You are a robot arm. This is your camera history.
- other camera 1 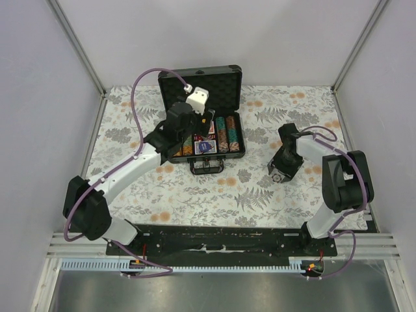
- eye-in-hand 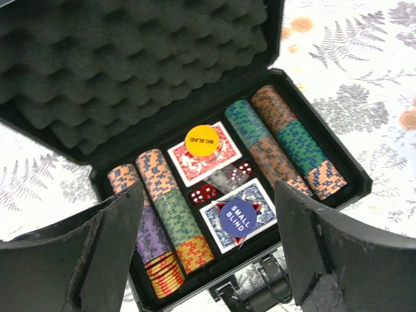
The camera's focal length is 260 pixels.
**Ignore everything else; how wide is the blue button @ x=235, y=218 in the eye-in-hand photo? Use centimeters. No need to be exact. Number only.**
5

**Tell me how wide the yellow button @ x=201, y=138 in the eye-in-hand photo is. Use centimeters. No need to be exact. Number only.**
5

